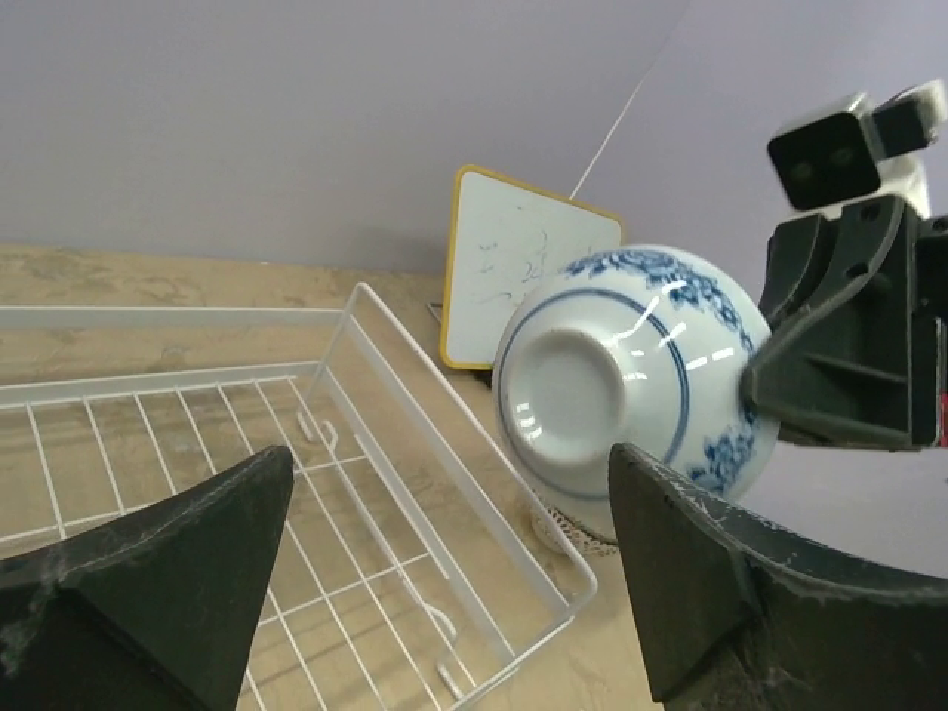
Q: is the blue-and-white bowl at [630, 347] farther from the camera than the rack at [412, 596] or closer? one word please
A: closer
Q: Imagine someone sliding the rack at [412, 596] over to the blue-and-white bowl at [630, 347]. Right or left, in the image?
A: right
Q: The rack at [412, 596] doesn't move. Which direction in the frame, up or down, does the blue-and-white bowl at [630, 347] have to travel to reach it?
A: down
